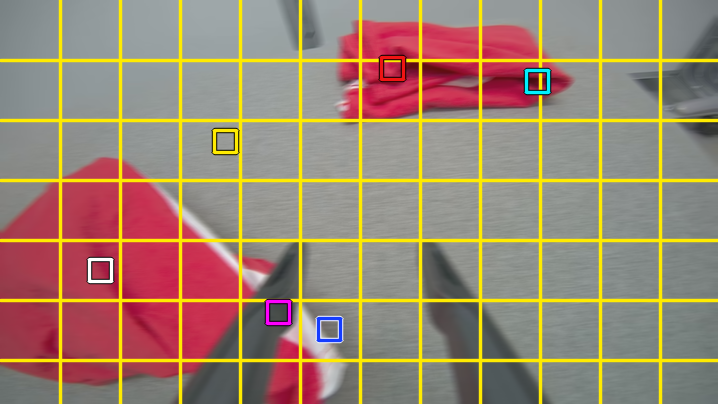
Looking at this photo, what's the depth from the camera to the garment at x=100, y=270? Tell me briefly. Roughly 0.155 m.
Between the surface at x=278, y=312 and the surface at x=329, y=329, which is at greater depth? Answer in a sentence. It's the surface at x=329, y=329.
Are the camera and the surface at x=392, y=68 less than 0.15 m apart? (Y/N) N
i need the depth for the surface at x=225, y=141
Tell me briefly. Around 0.282 m.
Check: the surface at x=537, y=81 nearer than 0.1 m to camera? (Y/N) N
